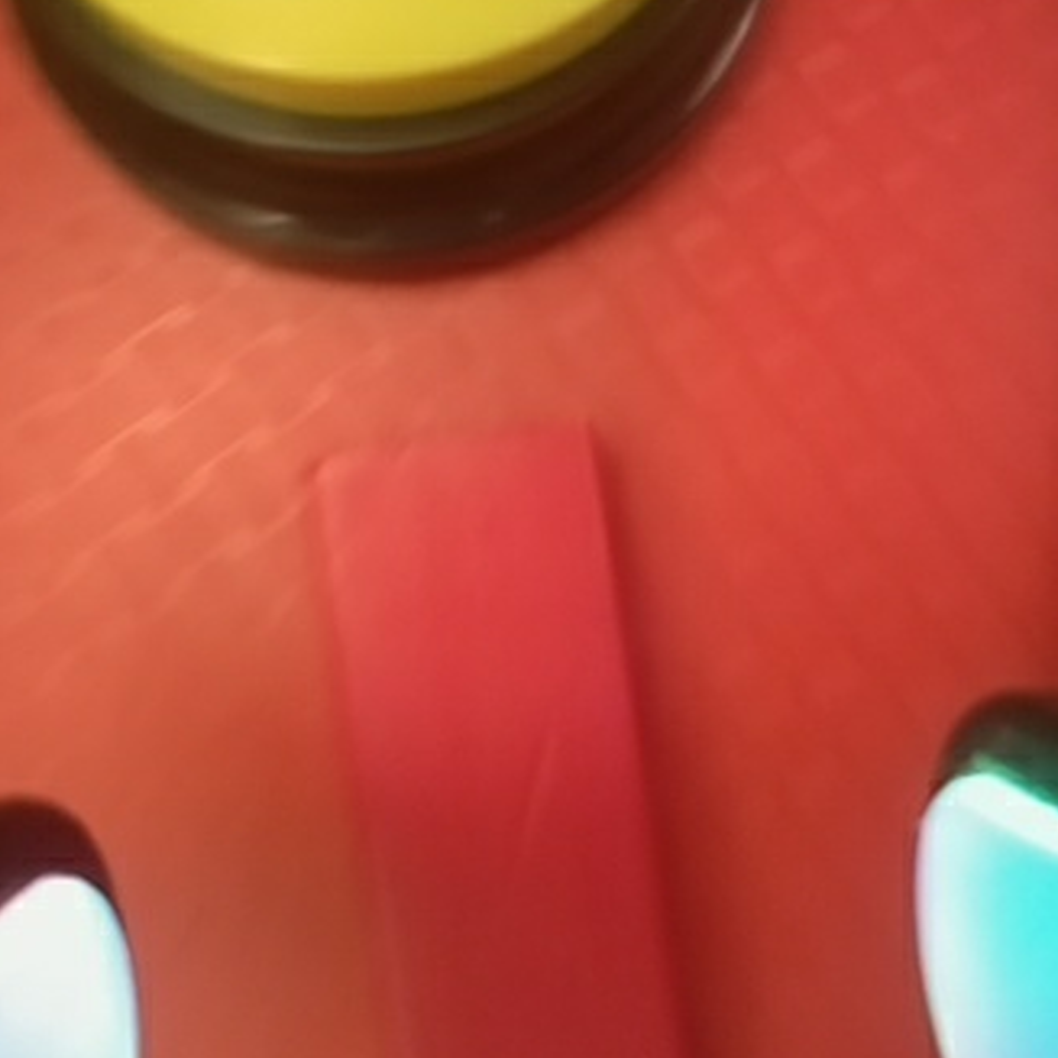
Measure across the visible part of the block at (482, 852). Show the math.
Actual size ≈ 2.8 cm
Endpoints: (373, 869), (651, 826)
Size in the image = √((651 - 373)² + (869 - 826)²) = 281 px
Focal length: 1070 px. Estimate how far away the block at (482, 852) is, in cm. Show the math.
Distance = focal length · actual size / size in the image = 1070 · 2.8 / 281 = 10.7 cm
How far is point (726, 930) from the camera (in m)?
0.117
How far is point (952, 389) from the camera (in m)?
0.121
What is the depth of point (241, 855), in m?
0.118
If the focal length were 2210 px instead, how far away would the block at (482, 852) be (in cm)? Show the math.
Distance = focal length · actual size / size in the image = 2210 · 2.8 / 281 = 22.0 cm
